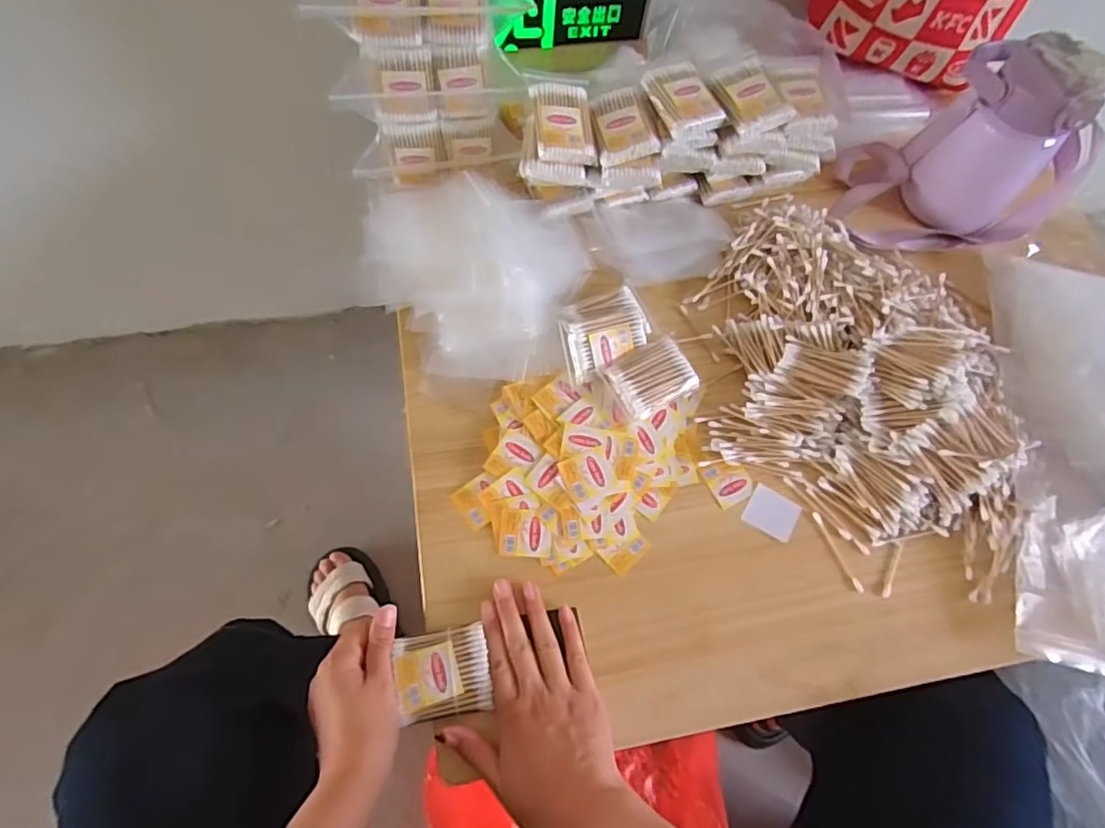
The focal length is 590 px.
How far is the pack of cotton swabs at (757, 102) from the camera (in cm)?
56.6
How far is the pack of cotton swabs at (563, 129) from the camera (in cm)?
55.5
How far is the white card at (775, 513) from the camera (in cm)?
51.5
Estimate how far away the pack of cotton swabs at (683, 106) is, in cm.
55.9
